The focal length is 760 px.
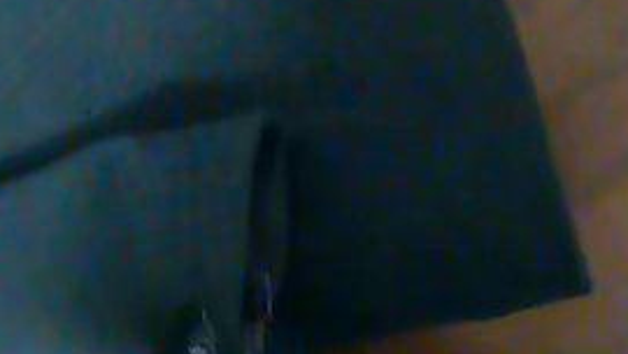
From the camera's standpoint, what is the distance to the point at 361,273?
103 millimetres

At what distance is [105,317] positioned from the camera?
108 mm

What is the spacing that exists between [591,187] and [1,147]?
8.3 cm

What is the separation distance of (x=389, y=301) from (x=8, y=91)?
0.064 m

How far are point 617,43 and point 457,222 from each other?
0.030 meters

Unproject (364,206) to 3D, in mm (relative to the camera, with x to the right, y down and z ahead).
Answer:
(6, 4, 102)

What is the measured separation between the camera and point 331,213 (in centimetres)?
10.3

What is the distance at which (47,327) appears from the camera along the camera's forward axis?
110 mm

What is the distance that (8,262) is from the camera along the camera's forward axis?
4.36 inches

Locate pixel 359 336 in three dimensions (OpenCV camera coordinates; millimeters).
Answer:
(6, 21, 104)

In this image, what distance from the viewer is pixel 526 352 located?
0.329 ft

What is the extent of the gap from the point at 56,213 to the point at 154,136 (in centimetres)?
1.9

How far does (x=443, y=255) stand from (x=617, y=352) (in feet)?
0.075

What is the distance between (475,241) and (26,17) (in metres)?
0.073

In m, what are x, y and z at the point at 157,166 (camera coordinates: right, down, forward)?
(-0.022, -0.002, 0.107)

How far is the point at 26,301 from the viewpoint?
0.110m

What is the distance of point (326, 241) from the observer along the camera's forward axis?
10.3cm

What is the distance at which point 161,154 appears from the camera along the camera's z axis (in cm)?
10.7
